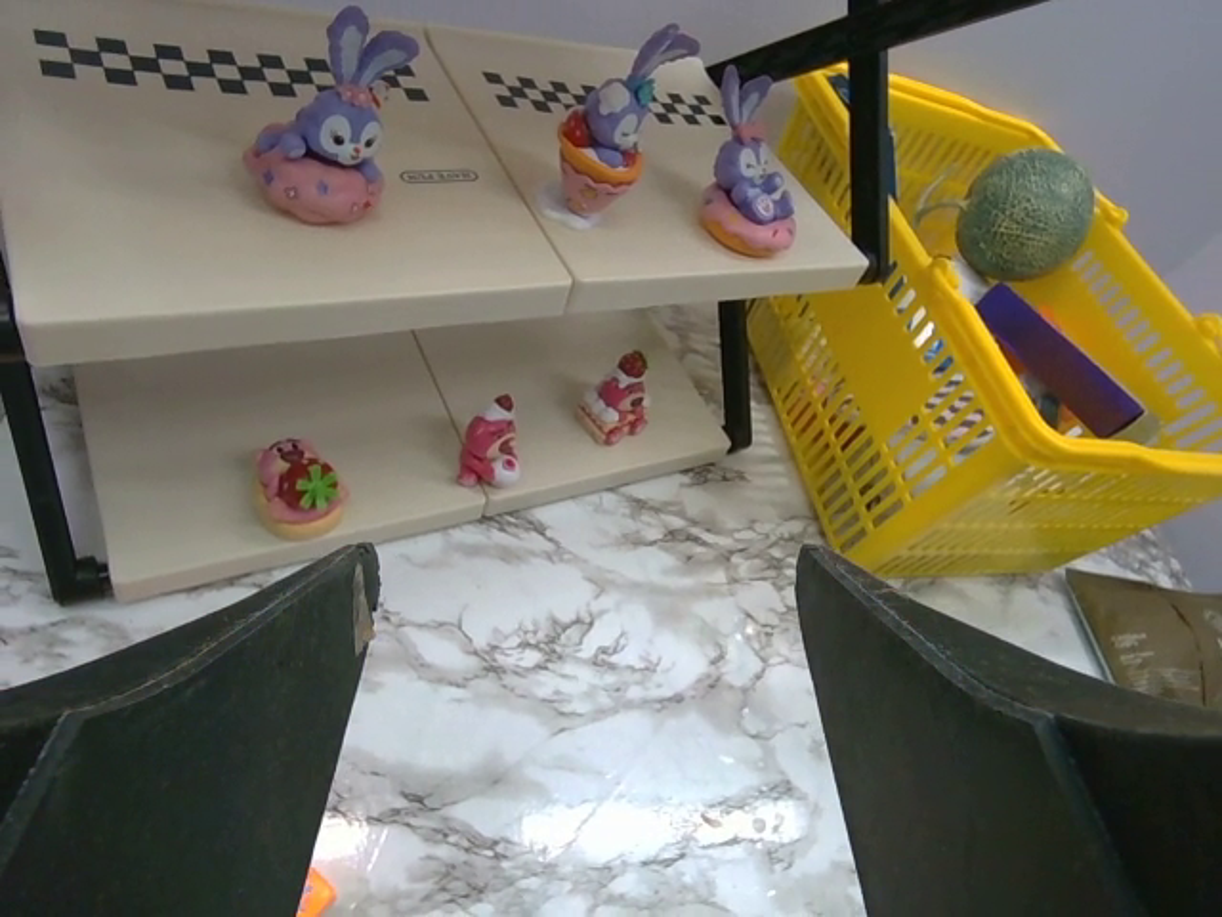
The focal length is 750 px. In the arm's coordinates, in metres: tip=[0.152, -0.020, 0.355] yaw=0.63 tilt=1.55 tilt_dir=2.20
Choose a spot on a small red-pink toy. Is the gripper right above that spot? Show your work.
Small red-pink toy: at (613, 409)
Where the gripper would land: (389, 873)
Error right in the image ~ 0.104 m
Error up in the image ~ 0.316 m
Image right, in the arm's axes = (cos(yaw), sin(yaw)) = (cos(0.63), sin(0.63)) = (0.808, 0.589)
Image up, in the arm's axes = (-sin(yaw), cos(yaw)) = (-0.589, 0.808)
Move = error right * image right + error up * image up = 0.104 * (0.808, 0.589) + 0.316 * (-0.589, 0.808) = (-0.102, 0.317) m
New position = tip + move = (0.152, -0.020) + (-0.102, 0.317) = (0.050, 0.297) m
Length of the move = sqrt((-0.102)**2 + 0.317**2) = 0.333 m
Lined up (within 0.02 m)? 0.333 >= 0.02, so no
